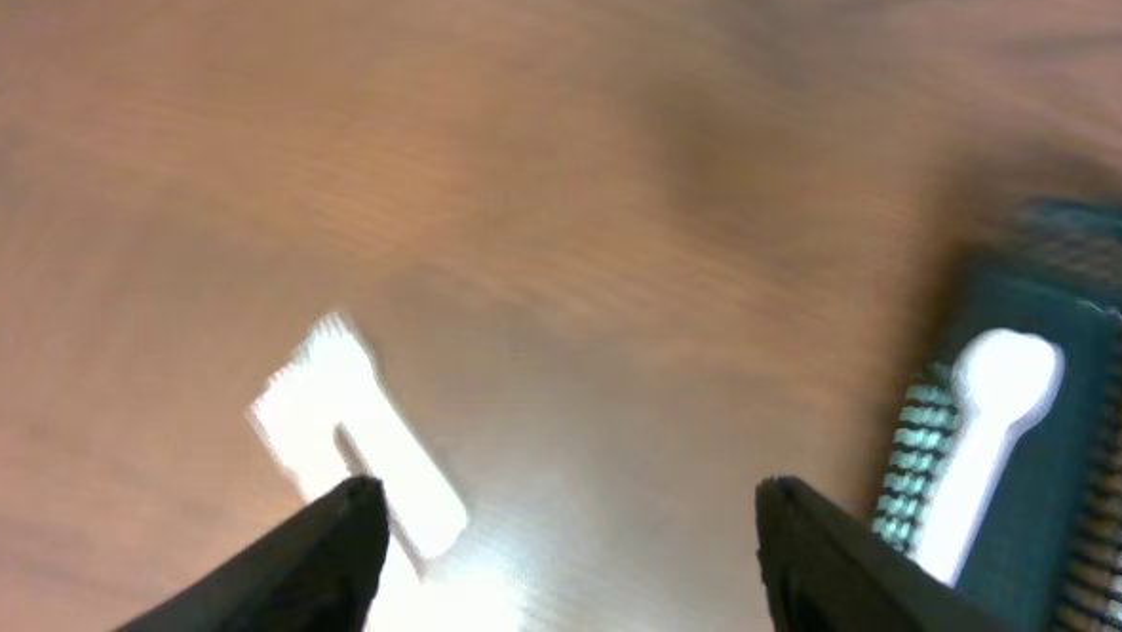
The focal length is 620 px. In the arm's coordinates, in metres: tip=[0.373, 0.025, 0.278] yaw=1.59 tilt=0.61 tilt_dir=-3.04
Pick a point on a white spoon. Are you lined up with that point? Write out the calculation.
White spoon: pixel (1010, 364)
Going straight down, the gripper lands at: (589, 414)
Gap right in the picture: about 0.246 m
Gap up in the picture: about 0.030 m
Picture right, in the arm's axes = (cos(yaw), sin(yaw)) = (cos(1.59), sin(1.59)) = (-0.019, 1.000)
Picture up, in the arm's axes = (-sin(yaw), cos(yaw)) = (-1.000, -0.019)
Move = gap right * picture right + gap up * picture up = 0.246 * (-0.019, 1.000) + 0.030 * (-1.000, -0.019) = (-0.035, 0.245) m
Goal = tip + move = (0.373, 0.025) + (-0.035, 0.245) = (0.338, 0.270) m
Length of the move = sqrt((-0.035)^2 + 0.245^2) = 0.247 m
Lined up (within 0.02 m)? 0.247 >= 0.02, so no
